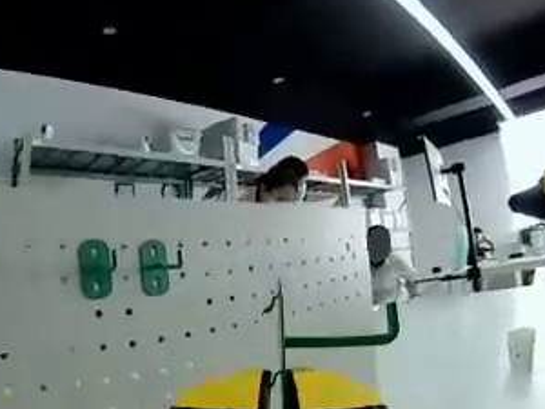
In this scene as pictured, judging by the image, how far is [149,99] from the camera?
10.279ft

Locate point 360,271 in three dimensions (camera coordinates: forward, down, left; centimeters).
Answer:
(50.2, 9.1, -11.8)

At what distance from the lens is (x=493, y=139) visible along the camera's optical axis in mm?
5119

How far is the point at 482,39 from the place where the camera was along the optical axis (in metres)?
3.280

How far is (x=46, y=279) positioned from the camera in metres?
0.231

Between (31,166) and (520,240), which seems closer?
(31,166)

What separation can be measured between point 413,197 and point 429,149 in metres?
3.347

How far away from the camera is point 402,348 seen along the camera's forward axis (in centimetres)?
106.8

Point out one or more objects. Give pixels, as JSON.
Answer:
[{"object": "green wire hook", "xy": [336, 340]}]

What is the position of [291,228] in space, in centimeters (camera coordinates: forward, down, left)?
(41.7, 2.6, -2.1)

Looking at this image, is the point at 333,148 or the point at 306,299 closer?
the point at 306,299

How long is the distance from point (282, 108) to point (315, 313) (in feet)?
12.678

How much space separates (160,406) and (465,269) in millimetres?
2199

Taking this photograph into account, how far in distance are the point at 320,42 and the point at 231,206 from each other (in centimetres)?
320.9

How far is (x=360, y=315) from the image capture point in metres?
0.487

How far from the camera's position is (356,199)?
4.351 m

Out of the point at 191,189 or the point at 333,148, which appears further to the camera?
the point at 333,148

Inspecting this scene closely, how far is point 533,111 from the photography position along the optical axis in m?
4.747
